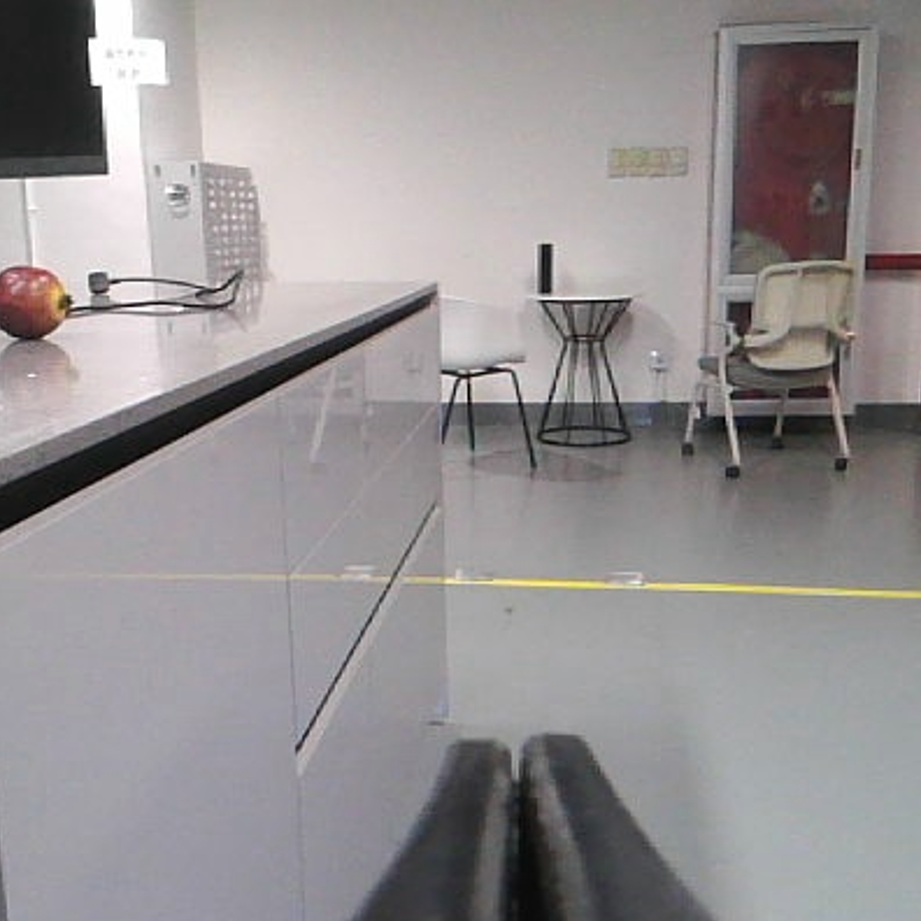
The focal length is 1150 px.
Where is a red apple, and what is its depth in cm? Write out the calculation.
Location: (26, 301)
Edge pixels: (0, 328), (53, 275)
Size in pixels = √((53 - 0)² + (328 - 275)²) = 75 px
True size ≈ 7.7 cm
Depth = focal length × true size / size in pixels = 1150 × 7.7 / 75 = 118.1 cm
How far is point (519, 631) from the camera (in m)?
3.076
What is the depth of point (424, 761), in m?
2.306
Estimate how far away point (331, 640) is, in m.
1.378
